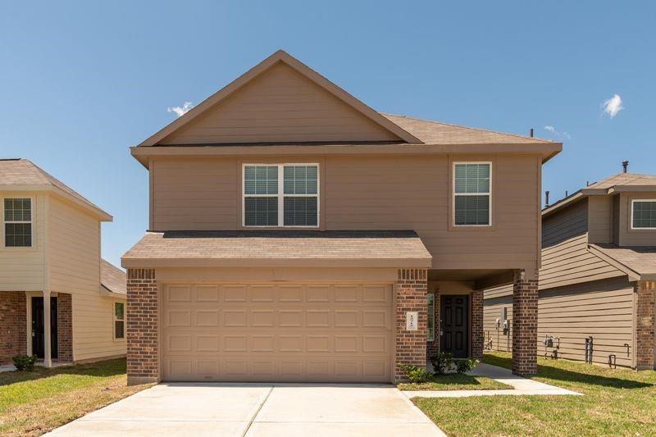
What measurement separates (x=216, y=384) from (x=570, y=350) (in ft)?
42.2

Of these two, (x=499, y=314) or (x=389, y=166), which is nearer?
(x=389, y=166)

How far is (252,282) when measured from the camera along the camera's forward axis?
33.1 ft

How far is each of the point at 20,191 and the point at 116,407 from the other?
890 cm

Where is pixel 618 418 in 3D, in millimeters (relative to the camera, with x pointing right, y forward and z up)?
(4653, 7121, -3203)

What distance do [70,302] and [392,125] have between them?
12069 millimetres

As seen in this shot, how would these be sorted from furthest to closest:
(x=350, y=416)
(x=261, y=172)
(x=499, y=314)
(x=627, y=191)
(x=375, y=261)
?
(x=499, y=314)
(x=627, y=191)
(x=261, y=172)
(x=375, y=261)
(x=350, y=416)

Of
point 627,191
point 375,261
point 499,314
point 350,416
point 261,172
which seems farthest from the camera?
point 499,314

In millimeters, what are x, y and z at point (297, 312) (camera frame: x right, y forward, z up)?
(-704, 10180, -2158)

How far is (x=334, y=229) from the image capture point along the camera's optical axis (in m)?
11.3

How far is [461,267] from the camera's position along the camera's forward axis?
11.2 metres

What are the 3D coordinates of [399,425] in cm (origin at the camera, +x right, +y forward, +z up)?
(109, 675, -314)

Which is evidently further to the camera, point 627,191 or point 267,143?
point 627,191

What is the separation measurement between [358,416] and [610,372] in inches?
362

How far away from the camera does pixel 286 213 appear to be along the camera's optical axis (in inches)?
451

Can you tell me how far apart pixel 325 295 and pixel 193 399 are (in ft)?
11.4

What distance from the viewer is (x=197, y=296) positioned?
1020 centimetres

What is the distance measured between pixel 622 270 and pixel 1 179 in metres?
18.8

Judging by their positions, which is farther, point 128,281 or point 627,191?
point 627,191

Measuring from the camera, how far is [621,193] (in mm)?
14672

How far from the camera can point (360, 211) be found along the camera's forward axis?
11.4m

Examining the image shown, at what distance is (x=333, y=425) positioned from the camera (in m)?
6.72

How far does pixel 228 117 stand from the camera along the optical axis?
1181 centimetres
